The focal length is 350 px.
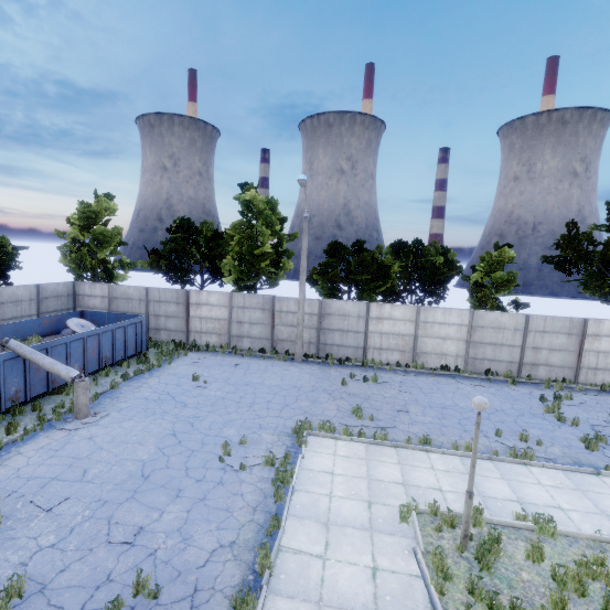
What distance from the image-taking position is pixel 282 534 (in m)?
7.94

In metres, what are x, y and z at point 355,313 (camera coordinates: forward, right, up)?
(21.66, 3.05, -0.54)

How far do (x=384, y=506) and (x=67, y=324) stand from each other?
18092 millimetres

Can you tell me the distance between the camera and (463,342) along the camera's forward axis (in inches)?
828

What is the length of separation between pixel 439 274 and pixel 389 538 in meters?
19.1

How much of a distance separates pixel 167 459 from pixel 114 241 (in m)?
20.1

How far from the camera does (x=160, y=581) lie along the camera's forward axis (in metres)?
6.67

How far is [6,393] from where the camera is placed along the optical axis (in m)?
12.3

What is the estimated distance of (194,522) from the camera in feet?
26.9

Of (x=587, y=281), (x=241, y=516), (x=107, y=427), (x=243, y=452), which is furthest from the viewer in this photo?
(x=587, y=281)

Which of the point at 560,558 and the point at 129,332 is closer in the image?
the point at 560,558

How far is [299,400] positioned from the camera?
610 inches

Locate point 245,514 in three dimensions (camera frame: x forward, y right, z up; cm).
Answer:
(856, -145, -504)

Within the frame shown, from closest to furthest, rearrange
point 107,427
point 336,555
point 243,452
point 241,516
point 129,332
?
1. point 336,555
2. point 241,516
3. point 243,452
4. point 107,427
5. point 129,332

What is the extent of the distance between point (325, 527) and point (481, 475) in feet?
17.8

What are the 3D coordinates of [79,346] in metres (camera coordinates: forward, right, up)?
(15.63, -10.21, -1.90)

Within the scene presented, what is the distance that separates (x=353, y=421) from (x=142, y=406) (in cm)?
832

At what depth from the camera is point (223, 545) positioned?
7620mm

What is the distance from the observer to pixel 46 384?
46.0 feet

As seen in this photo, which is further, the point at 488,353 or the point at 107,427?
the point at 488,353

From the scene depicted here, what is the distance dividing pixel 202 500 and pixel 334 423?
603 centimetres

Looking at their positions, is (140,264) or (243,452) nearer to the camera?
(243,452)

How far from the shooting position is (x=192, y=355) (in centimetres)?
2096
